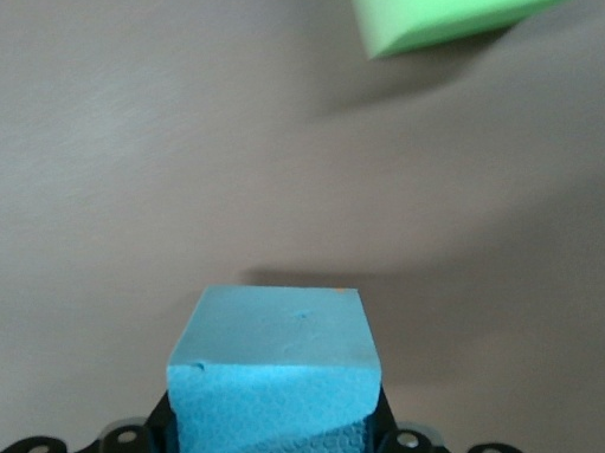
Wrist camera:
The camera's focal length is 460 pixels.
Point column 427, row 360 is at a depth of 20.7 centimetres.
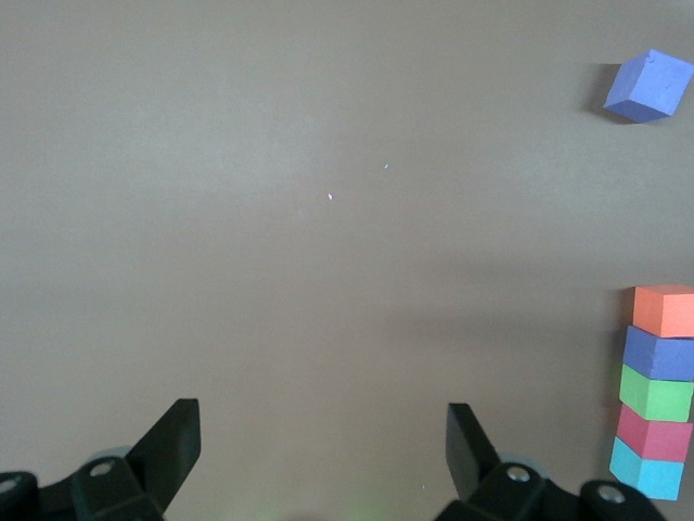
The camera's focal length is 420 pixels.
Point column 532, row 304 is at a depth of 61.9 centimetres.
